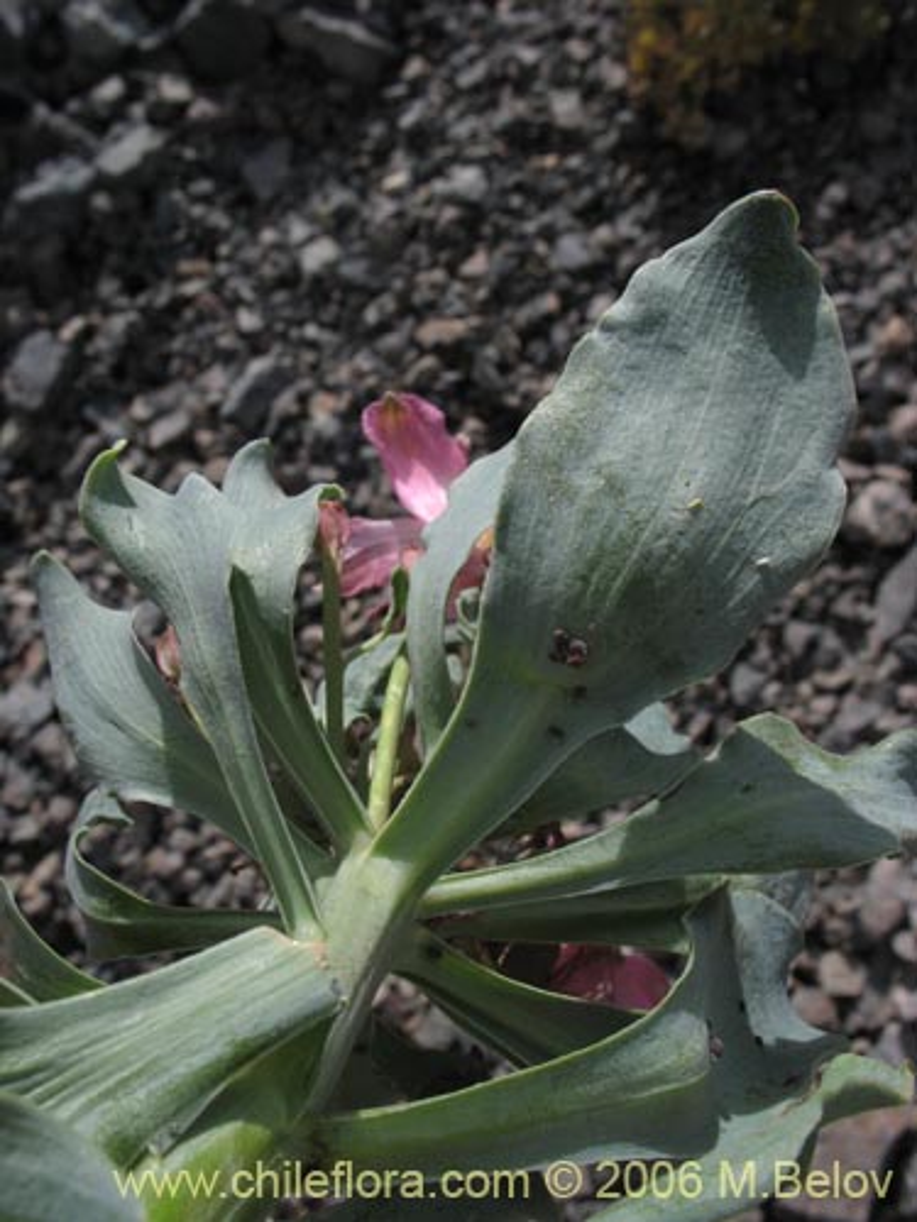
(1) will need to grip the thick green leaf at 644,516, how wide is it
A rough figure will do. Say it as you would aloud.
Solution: three centimetres
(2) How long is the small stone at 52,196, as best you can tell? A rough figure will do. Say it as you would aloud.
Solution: two centimetres
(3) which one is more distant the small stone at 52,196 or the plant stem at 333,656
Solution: the small stone
